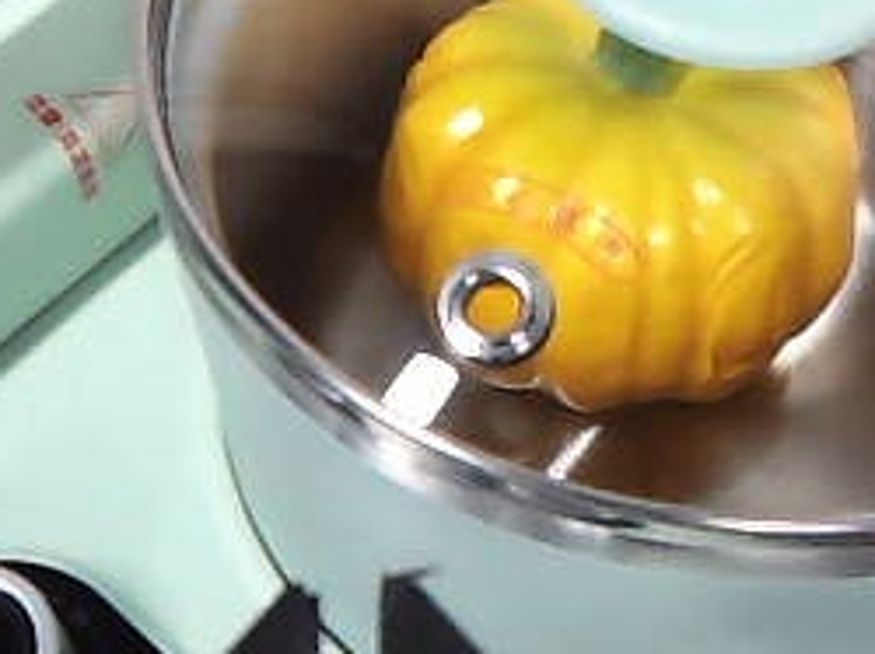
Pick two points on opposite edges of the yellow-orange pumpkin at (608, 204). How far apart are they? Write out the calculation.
Physical size ≈ 7.8 cm
Edge pixels: (393, 129), (839, 286)
Apparent size = √((839 - 393)² + (286 - 129)²) = 473 px
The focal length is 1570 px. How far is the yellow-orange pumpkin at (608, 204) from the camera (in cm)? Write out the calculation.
Depth = focal length × physical size / apparent size = 1570 × 7.8 / 473 = 25.9 cm
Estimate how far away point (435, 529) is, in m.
0.193
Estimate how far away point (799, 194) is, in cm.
24.9
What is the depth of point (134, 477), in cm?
27.6
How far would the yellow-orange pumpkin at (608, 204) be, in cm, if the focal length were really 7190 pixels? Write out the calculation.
Depth = focal length × physical size / apparent size = 7190 × 7.8 / 473 = 118.6 cm
